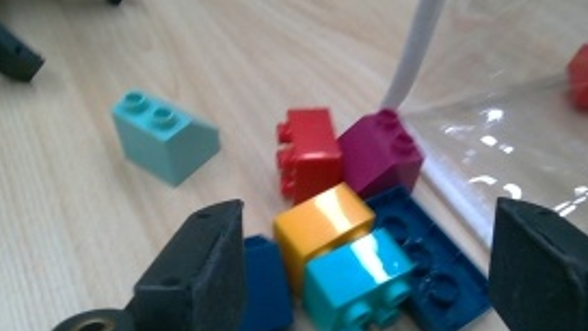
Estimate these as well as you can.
Q1. With the gripper opened to 9 centimetres, will the teal brick at pixel (165, 137) fit between the fingers? Answer yes or no.
A1. yes

Q2. I'm trying to tell which is farther from the camera, the cyan brick at pixel (359, 286) or the teal brick at pixel (165, 137).
A2. The farther one is the teal brick.

